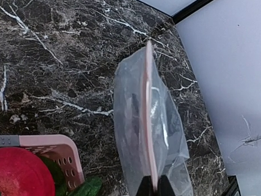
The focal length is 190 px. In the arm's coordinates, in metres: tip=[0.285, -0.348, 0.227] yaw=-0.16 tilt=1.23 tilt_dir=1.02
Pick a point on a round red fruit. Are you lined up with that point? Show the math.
Round red fruit: at (14, 181)
Spot straight below the gripper: (53, 184)
Offset right in the image ≈ -0.055 m
Offset up in the image ≈ -0.009 m
Image right, in the arm's axes = (cos(yaw), sin(yaw)) = (cos(-0.16), sin(-0.16)) = (0.987, -0.159)
Image up, in the arm's axes = (-sin(yaw), cos(yaw)) = (0.159, 0.987)
Move = offset right × image right + offset up × image up = -0.055 × (0.987, -0.159) + (-0.009) × (0.159, 0.987) = (-0.056, 0.000) m
Target = tip + move = (0.285, -0.348) + (-0.056, 0.000) = (0.229, -0.348) m
Length of the move = √((-0.056)² + 0.000²) = 0.056 m
Lined up (within 0.02 m)? 0.056 ≥ 0.02, so no
